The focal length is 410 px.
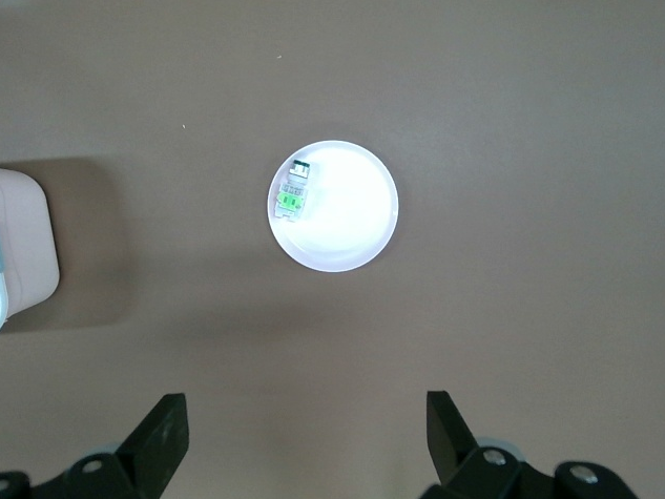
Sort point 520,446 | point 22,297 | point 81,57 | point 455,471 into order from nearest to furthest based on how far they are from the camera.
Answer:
point 455,471
point 22,297
point 81,57
point 520,446

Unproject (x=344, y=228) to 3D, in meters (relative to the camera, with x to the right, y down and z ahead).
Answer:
(0.017, -0.030, 0.592)

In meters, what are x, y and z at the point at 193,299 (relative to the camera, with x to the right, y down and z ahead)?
(-0.211, 0.077, 0.619)

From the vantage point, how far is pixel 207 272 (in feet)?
2.008

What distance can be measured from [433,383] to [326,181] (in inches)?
13.69

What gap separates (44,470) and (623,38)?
3.590 ft

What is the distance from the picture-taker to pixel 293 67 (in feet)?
1.859

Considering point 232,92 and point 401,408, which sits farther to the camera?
point 401,408

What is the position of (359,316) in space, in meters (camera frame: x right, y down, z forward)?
(0.041, 0.101, 0.611)

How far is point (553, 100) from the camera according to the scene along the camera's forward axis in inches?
21.95

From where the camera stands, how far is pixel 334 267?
0.590 m

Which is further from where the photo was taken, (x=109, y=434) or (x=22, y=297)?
(x=109, y=434)

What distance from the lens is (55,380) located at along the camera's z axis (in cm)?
64.7

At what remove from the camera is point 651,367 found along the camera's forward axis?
1.977 feet

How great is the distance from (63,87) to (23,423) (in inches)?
21.16

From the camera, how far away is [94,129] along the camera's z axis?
23.24 inches

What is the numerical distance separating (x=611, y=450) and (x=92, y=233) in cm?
86.5

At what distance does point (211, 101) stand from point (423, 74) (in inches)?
11.83

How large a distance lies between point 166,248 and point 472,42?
526 millimetres

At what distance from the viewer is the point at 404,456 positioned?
63.9 centimetres

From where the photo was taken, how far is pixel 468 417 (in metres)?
0.626

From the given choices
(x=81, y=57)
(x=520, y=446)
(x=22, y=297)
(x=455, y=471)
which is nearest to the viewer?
(x=455, y=471)
